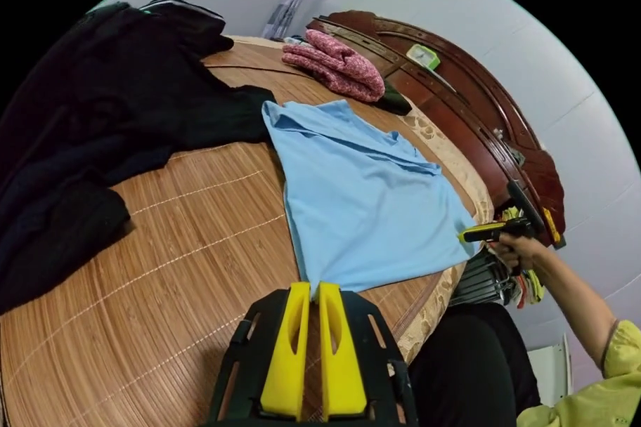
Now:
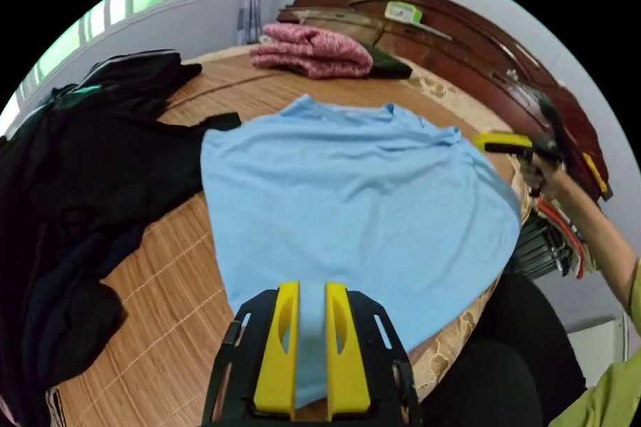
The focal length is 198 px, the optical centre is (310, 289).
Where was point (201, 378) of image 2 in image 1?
[228, 311]
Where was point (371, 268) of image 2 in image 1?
[381, 242]
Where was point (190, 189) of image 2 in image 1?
[232, 137]
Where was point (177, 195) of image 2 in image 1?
[216, 137]
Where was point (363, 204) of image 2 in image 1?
[373, 196]
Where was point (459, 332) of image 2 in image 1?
[437, 307]
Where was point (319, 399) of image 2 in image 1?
hidden
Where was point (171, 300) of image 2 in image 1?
[199, 222]
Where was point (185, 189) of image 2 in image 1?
[226, 135]
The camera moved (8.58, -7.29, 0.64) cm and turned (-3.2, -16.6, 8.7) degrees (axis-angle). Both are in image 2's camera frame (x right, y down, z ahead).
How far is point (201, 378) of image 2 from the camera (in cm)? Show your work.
Match in image 1: (228, 311)
Lens distortion: too large to triangulate
Depth ≈ 16.2 cm
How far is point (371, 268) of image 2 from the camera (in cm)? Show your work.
Match in image 1: (381, 242)
Lens distortion: small
Corrected for the turn = (381, 242) rotated by (3.2, 16.6, -8.7) degrees = (446, 204)
Shift in x = 446 − 371 = 75 px
Pixels from centre = 446 − 310 = 136 px
Depth = (focal length × move right − pixels from centre × move ahead) ÷ shift = (198 × 8.58 − 136 × 0.64) ÷ 75 = (1698.84 − 87.04) ÷ 75 = 1611.8 ÷ 75 = 21.5 cm
